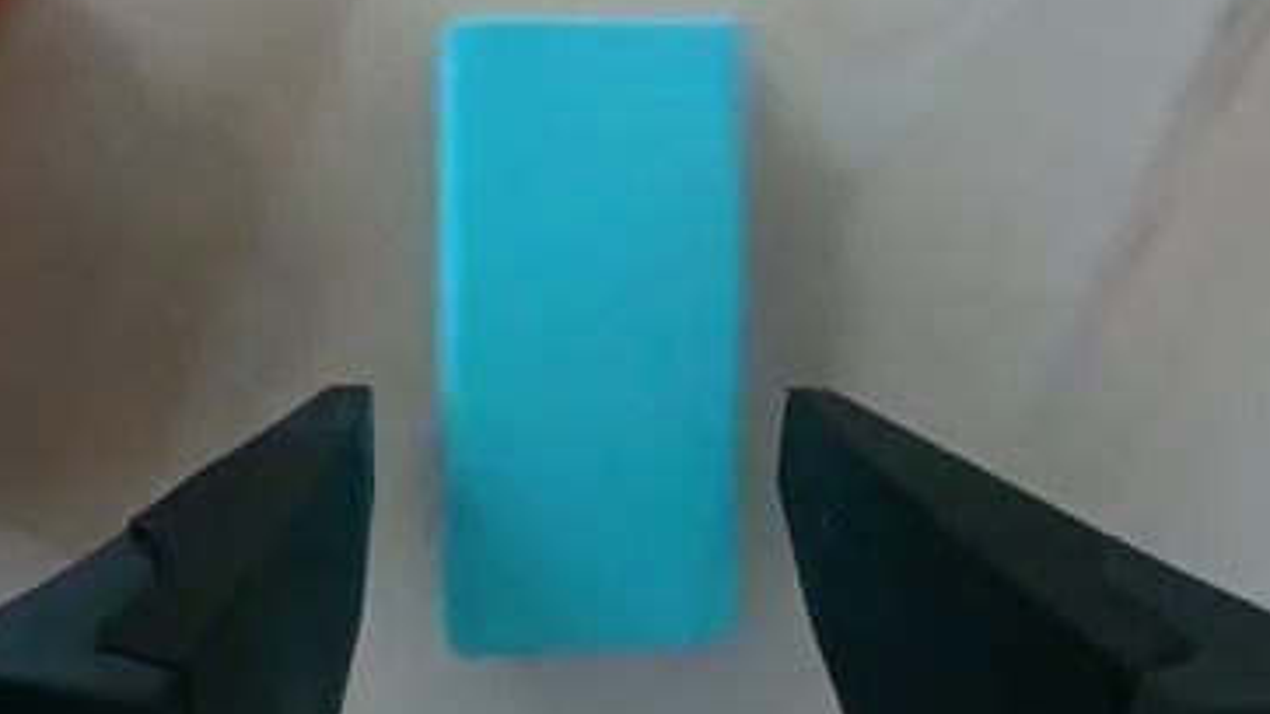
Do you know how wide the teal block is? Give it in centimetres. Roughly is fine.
3 centimetres
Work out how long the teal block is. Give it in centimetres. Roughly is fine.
6 centimetres
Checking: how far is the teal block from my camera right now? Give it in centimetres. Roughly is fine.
10 centimetres
